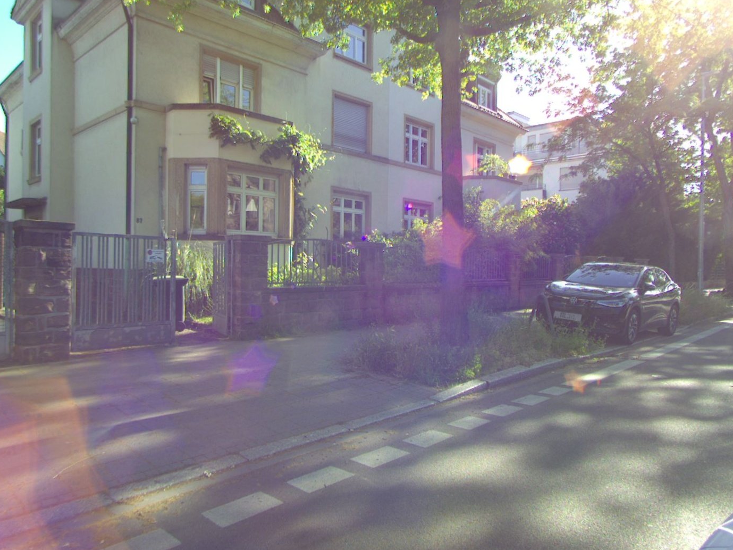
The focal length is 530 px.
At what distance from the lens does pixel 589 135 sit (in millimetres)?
18791

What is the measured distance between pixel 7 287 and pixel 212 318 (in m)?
4.25

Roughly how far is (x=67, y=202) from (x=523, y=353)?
13.8m

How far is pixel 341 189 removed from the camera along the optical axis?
59.8ft

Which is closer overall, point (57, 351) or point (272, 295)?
point (57, 351)

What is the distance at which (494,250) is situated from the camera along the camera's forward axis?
647 inches

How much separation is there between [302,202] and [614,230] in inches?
718

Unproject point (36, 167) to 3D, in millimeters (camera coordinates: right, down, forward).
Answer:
(-10819, -3402, 16222)

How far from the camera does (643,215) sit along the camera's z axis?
27.3 meters

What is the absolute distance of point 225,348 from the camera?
7978 mm

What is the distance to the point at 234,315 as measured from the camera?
9.20 meters

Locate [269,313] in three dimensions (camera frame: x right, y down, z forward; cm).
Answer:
(-179, 67, 950)

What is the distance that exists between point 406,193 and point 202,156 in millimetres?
9751

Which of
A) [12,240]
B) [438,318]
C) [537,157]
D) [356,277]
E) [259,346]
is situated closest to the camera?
[12,240]

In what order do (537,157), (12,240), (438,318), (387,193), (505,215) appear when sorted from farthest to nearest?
(537,157), (505,215), (387,193), (438,318), (12,240)

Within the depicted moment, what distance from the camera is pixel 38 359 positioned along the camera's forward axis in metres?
6.52

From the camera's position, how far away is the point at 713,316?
15.3 m

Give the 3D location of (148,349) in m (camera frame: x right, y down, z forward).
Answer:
(-3.24, 1.07, 7.55)

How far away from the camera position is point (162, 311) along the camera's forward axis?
8116 mm

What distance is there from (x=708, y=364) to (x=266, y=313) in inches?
285

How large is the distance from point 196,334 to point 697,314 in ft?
45.6

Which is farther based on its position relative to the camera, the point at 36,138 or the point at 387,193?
the point at 387,193

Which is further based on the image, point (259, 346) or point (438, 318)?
point (438, 318)
